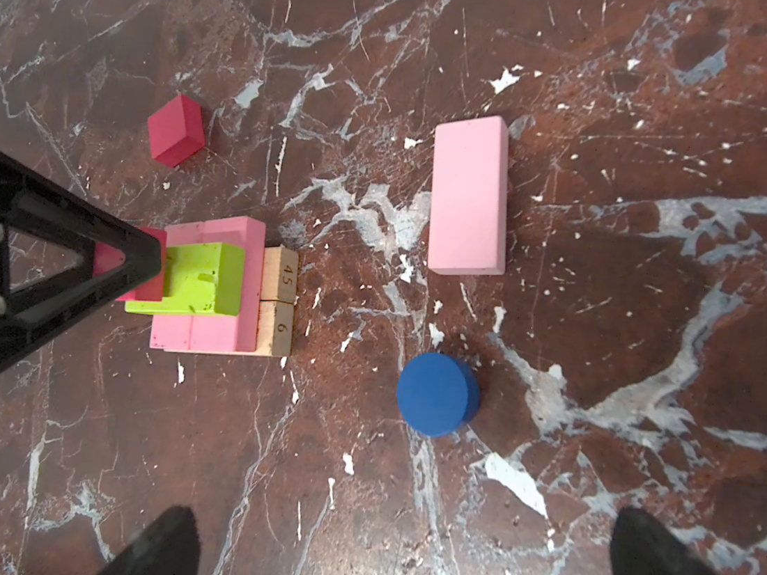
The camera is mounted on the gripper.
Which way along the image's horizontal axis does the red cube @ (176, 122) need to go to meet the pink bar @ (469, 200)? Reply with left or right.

right

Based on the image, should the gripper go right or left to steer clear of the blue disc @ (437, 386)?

left

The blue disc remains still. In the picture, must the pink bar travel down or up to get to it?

down

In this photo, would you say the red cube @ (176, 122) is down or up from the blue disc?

up

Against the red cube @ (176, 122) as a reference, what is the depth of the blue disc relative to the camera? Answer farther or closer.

closer

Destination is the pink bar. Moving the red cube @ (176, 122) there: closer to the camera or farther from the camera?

closer

